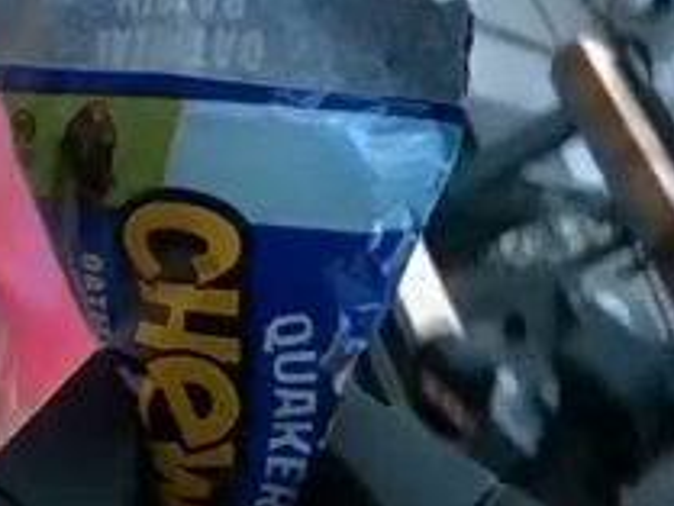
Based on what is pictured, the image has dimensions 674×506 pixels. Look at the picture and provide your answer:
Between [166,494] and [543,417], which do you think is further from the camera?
[543,417]

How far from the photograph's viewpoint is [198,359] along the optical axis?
0.252 ft

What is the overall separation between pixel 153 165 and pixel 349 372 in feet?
0.07

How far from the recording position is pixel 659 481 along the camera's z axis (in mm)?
533

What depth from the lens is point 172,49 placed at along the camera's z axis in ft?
0.23

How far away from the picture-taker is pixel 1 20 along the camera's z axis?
0.07 m

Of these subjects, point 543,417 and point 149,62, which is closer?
point 149,62

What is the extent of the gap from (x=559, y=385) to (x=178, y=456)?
468 millimetres

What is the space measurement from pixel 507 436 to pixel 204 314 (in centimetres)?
46.8

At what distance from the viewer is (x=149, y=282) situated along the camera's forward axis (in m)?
0.07

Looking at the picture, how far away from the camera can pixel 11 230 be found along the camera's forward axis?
488 mm

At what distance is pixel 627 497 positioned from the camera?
0.53 metres

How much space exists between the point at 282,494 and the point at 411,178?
2.6 cm

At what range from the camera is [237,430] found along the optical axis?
0.08 meters

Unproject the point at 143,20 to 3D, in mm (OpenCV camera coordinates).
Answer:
(-13, -16, 70)

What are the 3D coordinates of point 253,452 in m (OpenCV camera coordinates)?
(-0.007, 0.015, 0.079)

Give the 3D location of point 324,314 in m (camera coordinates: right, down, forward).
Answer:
(-0.001, 0.004, 0.076)

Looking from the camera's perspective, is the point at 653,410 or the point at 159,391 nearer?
the point at 159,391

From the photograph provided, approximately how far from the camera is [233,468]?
8.0 centimetres
